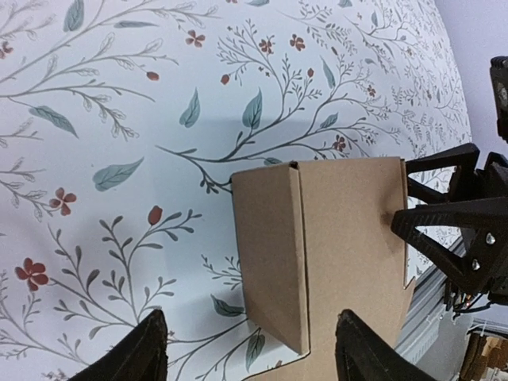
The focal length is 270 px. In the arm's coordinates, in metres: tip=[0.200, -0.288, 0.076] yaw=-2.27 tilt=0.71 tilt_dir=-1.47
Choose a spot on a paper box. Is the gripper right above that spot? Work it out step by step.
Paper box: at (320, 250)
Where the gripper would land: (189, 276)
Error right in the image ≈ 0.048 m
Error up in the image ≈ 0.022 m
Image right, in the arm's axes = (cos(yaw), sin(yaw)) = (cos(-2.27), sin(-2.27)) = (-0.644, -0.765)
Image up, in the arm's axes = (-sin(yaw), cos(yaw)) = (0.765, -0.644)
Move = error right · image right + error up · image up = 0.048 · (-0.644, -0.765) + 0.022 · (0.765, -0.644) = (-0.014, -0.051) m
Goal = tip + move = (0.200, -0.288) + (-0.014, -0.051) = (0.186, -0.339) m
Distance to move = √((-0.014)² + (-0.051)²) = 0.053 m
Lined up (within 0.02 m)? 0.053 ≥ 0.02, so no
